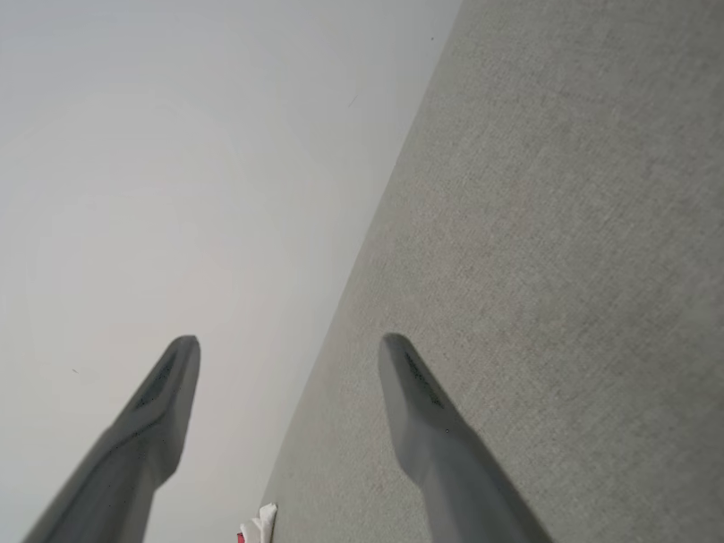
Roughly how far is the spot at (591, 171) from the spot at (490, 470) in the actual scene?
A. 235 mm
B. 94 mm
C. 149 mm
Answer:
C.
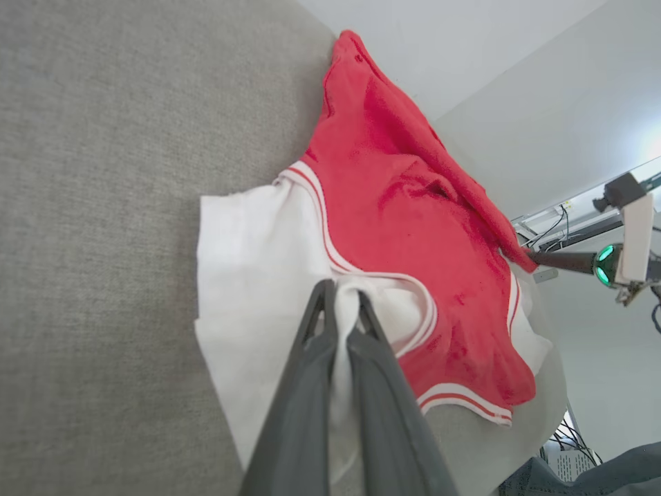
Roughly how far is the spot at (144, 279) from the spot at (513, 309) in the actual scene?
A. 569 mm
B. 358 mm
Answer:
B.
